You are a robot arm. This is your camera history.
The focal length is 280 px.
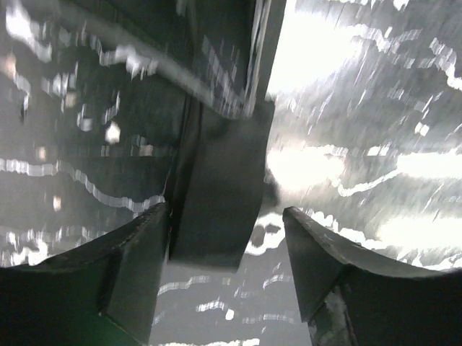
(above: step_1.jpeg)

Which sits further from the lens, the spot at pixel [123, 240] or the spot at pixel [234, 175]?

The spot at pixel [234, 175]

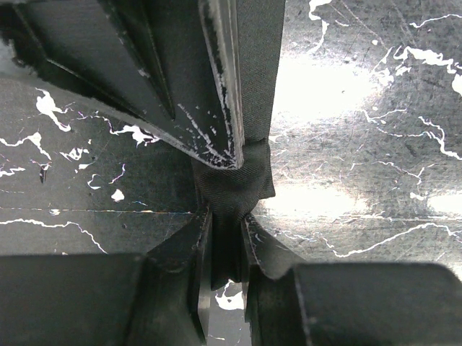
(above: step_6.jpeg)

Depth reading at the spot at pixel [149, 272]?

About 4.0 cm

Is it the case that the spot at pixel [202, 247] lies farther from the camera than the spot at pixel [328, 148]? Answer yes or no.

No

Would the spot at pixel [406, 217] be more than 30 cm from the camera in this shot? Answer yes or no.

No

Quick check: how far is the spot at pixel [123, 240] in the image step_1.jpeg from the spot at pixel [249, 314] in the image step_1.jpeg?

About 13.1 cm

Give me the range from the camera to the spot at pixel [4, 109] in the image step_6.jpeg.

About 13.7 cm

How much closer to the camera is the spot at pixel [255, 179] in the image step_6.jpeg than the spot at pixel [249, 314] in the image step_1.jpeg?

6.2 cm

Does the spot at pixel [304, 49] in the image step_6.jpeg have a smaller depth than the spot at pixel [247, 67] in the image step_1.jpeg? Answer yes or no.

No

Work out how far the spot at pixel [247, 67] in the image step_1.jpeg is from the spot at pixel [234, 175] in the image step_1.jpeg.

About 5.8 cm

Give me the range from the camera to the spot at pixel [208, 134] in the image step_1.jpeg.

About 13.9 cm

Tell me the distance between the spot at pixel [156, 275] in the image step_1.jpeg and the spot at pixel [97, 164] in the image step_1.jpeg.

About 6.2 cm

